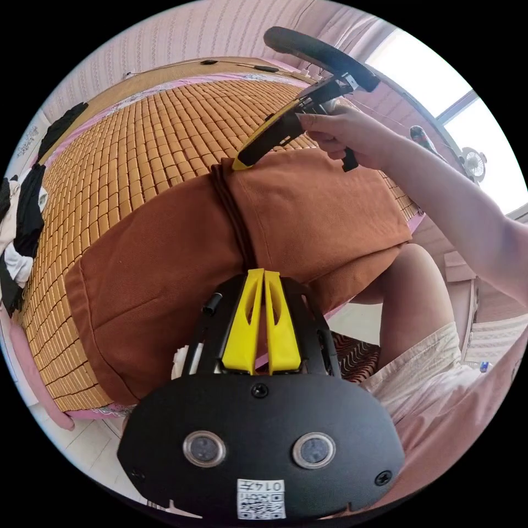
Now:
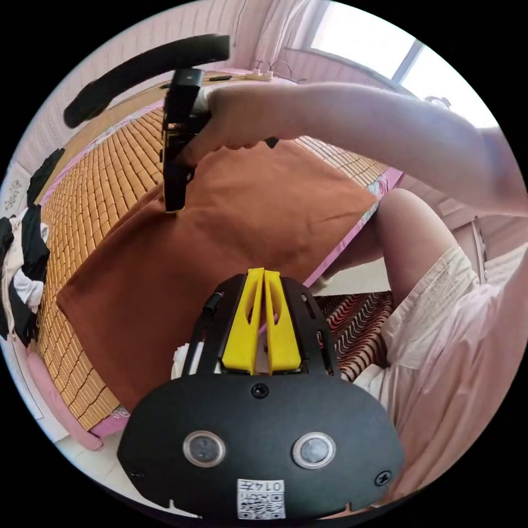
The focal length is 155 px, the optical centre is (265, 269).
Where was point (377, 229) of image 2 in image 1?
[385, 281]
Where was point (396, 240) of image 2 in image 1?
[400, 301]
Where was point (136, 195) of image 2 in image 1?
[143, 189]
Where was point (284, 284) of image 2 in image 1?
on the gripper
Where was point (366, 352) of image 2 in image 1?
hidden
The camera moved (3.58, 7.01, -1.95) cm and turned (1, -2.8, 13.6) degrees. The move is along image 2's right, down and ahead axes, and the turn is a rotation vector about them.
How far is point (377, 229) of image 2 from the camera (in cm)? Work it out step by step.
Same point in image 1: (385, 281)
Lens distortion: too large to triangulate
Depth ≈ 36.6 cm
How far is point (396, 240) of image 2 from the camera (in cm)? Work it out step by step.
Same point in image 1: (400, 301)
Lens distortion: too large to triangulate
Depth ≈ 28.5 cm
